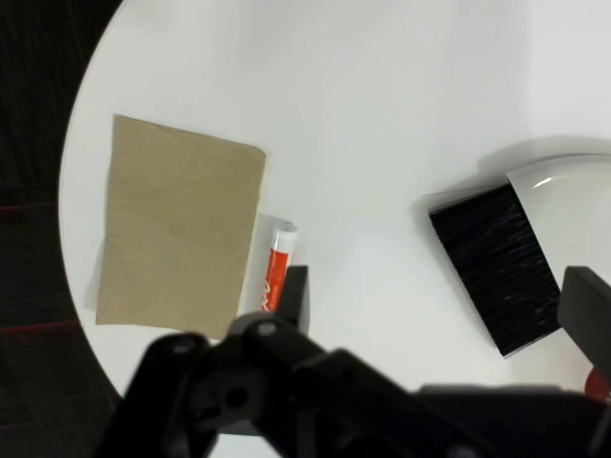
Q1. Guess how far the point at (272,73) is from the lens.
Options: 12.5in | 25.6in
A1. 12.5in

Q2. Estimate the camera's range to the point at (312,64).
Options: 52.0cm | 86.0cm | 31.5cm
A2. 31.5cm

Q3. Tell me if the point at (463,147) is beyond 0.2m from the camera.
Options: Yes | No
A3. Yes

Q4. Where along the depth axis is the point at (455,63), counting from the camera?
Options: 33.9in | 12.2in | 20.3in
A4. 12.2in

